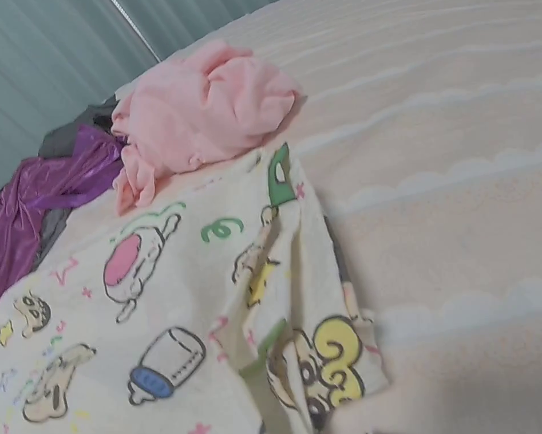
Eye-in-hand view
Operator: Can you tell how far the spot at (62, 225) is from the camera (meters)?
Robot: Around 0.363 m
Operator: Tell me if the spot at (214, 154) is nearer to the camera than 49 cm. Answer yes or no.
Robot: Yes
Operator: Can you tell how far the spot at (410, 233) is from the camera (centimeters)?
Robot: Around 14.3 cm
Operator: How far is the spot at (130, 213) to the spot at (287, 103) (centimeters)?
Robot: Around 18.1 cm
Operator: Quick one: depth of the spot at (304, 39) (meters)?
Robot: Around 0.452 m
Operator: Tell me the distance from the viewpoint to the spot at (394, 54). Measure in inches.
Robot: Around 11.6 in
